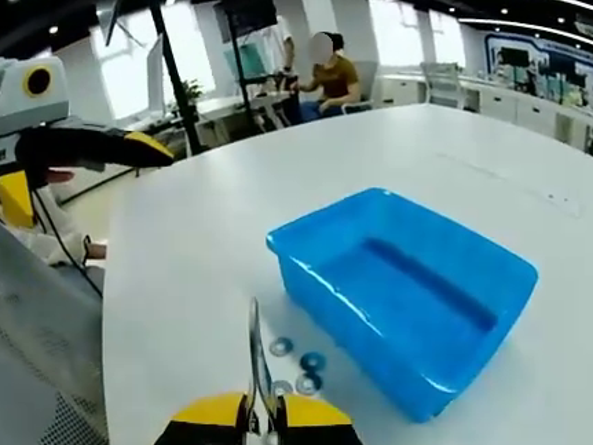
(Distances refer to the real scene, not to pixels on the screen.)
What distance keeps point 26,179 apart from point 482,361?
26.1 centimetres

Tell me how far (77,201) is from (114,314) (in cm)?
413.0

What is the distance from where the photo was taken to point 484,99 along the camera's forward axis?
2.03 metres

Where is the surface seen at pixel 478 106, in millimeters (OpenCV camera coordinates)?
(1780, -1152, 2261)

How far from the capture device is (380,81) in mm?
3093

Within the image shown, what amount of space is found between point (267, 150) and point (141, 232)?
13.24 inches

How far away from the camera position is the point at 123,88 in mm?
3133

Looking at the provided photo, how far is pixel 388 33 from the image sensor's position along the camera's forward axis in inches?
163.83

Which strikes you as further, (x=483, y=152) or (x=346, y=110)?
(x=346, y=110)

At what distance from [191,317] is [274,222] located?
15.6cm

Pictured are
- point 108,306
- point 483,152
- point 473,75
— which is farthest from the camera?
point 473,75

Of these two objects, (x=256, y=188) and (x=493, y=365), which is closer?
(x=493, y=365)

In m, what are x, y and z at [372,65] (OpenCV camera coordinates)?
(0.632, -1.258, 2.034)

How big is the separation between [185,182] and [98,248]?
0.39 meters

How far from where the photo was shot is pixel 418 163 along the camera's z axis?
45.8cm

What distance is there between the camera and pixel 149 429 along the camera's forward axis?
5.19 inches

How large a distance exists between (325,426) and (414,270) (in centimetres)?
18.4

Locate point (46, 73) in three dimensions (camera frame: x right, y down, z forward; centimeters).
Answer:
(-20.1, -13.6, 15.2)

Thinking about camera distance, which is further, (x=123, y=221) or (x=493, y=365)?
(x=123, y=221)

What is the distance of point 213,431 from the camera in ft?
0.21

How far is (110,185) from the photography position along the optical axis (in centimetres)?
344.0

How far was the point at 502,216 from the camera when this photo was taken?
0.29 metres

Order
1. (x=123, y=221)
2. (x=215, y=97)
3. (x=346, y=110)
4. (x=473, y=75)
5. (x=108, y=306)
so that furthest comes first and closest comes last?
(x=473, y=75) → (x=215, y=97) → (x=346, y=110) → (x=123, y=221) → (x=108, y=306)
